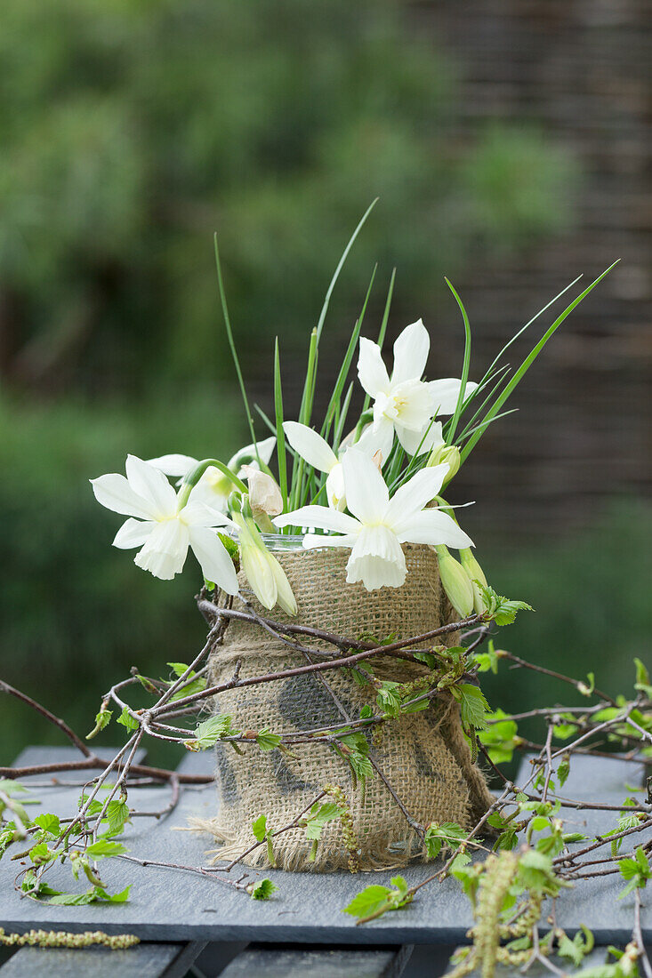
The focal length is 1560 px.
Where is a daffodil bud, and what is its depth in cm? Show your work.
Pixel: (262, 568)
Opposite edges: (235, 512), (291, 615)
Span in pixels = √((291 - 235)² + (615 - 512)²) = 117 px
Real span ≈ 3.9 cm
Depth = focal length · real span / span in pixels = 1560 · 3.9 / 117 = 52.0 cm
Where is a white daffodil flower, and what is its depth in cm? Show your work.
Pixel: (380, 520)
Opposite edges: (276, 525), (448, 517)
Span in pixels = √((448 - 276)² + (525 - 517)²) = 172 px
Real span ≈ 5.6 cm
Depth = focal length · real span / span in pixels = 1560 · 5.6 / 172 = 50.8 cm
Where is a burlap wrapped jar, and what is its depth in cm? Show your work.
Pixel: (315, 701)
Opposite edges: (339, 869), (342, 549)
Span in pixels = √((342 - 339)² + (869 - 549)²) = 320 px
Real span ≈ 11.0 cm
Depth = focal length · real span / span in pixels = 1560 · 11.0 / 320 = 53.6 cm
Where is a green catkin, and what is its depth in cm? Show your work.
Pixel: (346, 824)
Opposite edges: (334, 784), (358, 871)
Span in pixels = √((358 - 334)² + (871 - 784)²) = 90 px
Real span ≈ 3.0 cm
Depth = focal length · real span / span in pixels = 1560 · 3.0 / 90 = 52.0 cm
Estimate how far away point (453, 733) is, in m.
0.556
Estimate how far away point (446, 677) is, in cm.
52.8
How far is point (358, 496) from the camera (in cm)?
50.4
